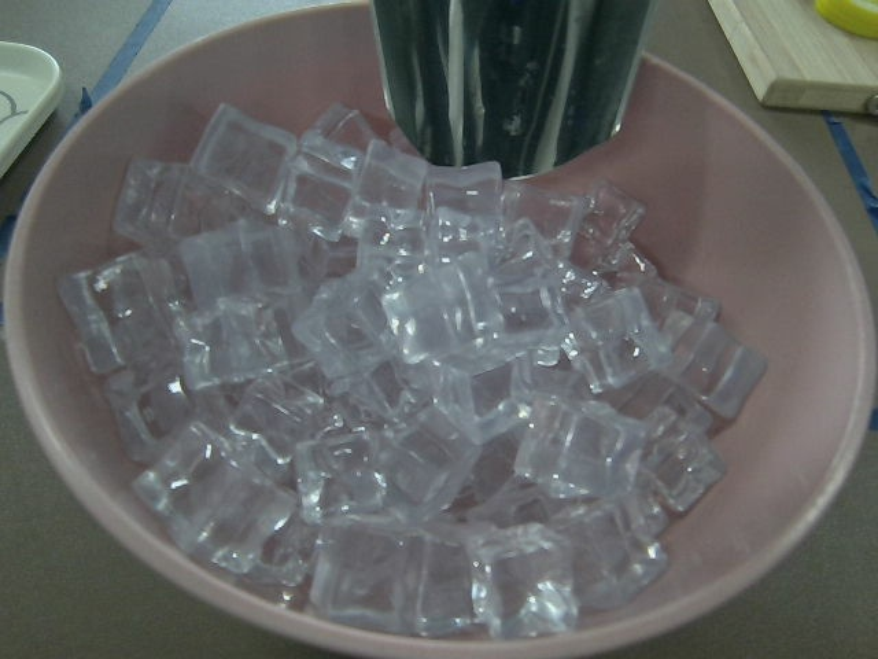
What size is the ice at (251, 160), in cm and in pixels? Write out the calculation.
True span ≈ 2.6 cm
Edge pixels: (201, 137), (283, 175)
Span in pixels = √((283 − 201)² + (175 − 137)²) = 90 px
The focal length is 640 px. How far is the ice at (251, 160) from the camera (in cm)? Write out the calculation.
Distance = focal length × true span ÷ span in pixels = 640 × 2.6 ÷ 90 = 18.5 cm
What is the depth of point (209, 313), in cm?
16.5
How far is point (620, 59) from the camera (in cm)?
19.2
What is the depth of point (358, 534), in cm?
14.5
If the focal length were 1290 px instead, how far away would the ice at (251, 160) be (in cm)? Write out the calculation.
Distance = focal length × true span ÷ span in pixels = 1290 × 2.6 ÷ 90 = 37.3 cm
